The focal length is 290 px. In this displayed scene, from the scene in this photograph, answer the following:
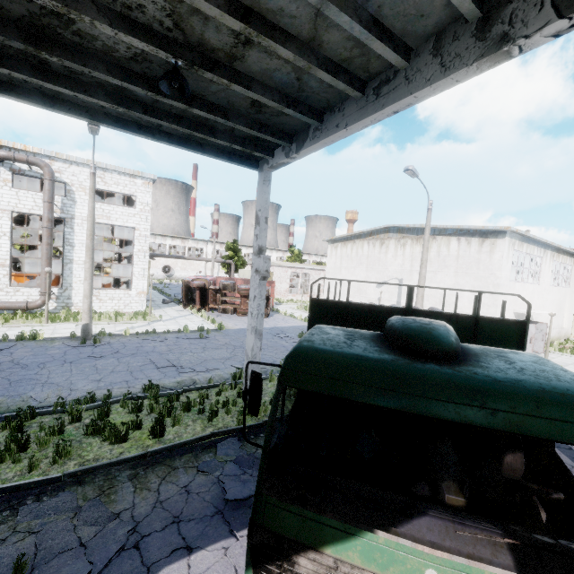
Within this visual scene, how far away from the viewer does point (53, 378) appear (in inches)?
397

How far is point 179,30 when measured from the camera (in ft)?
15.7

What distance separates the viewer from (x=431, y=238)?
21.6 metres

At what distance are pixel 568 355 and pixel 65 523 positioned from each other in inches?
1118

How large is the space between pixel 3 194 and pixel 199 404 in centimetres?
2121

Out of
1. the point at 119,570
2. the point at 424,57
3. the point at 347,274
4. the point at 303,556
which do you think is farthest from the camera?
the point at 347,274

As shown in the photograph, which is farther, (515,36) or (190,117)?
(190,117)

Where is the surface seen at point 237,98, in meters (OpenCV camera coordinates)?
(-1.12, -4.23, 6.43)

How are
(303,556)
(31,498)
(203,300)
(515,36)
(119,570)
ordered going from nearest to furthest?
1. (303,556)
2. (515,36)
3. (119,570)
4. (31,498)
5. (203,300)

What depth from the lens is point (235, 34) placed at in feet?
15.8

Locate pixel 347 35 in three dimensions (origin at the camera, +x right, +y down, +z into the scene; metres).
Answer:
(1.00, -4.15, 4.73)

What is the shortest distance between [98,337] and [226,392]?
9.78 meters

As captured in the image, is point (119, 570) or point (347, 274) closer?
point (119, 570)

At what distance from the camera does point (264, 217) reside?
30.7ft

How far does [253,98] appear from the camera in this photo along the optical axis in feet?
19.6

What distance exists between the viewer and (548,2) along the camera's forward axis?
341 cm

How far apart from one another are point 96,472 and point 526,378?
24.8ft

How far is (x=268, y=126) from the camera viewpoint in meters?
7.43

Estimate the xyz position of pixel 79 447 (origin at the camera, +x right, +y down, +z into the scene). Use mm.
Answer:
(-4813, 3711, 6652)

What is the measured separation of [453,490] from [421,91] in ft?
18.6

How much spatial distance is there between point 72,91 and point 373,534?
8762mm

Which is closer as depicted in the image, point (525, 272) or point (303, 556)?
point (303, 556)

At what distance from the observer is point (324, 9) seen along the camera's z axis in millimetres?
4020
